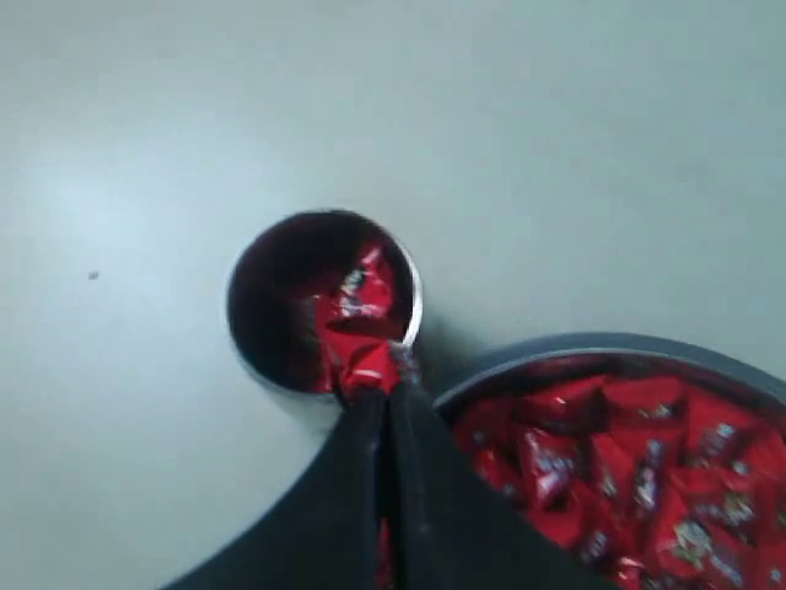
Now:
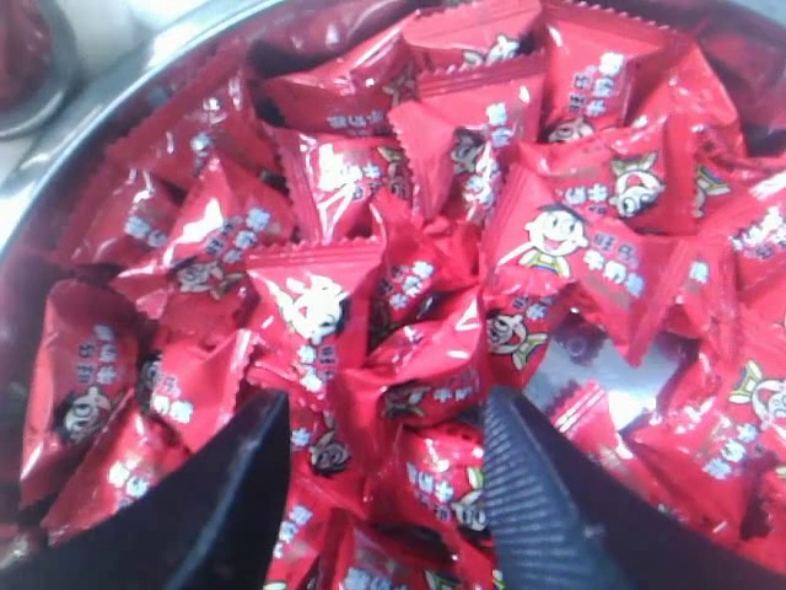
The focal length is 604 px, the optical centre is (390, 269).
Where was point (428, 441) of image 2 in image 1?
out of view
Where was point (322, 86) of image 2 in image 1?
[545, 402]
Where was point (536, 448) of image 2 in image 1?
on the gripper
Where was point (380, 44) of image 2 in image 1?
[585, 390]
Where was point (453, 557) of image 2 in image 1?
out of view
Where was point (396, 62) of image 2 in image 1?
[593, 401]
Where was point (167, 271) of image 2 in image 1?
hidden
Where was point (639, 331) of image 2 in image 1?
out of view
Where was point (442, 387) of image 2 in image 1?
out of view
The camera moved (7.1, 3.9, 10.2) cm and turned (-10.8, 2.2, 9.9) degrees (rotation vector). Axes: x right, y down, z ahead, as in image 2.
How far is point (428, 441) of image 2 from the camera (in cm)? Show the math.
In image 1: out of view, so can't triangulate
Estimated depth ≈ 13.2 cm
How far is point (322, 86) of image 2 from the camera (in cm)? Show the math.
In image 1: (545, 402)
Lens distortion: small
Corrected for the turn = (545, 402) rotated by (10.8, -2.2, -9.9) degrees = (528, 260)
Parallax in x = 528 − 322 = 206 px
Pixels from centre = 528 − 390 = 138 px
Depth = (focal length × move right − pixels from centre × move ahead) / parallax = (604 × 7.1 − 138 × 10.2) / 206 = (4288.4 − 1407.6) / 206 = 2880.8 / 206 = 14.0 cm
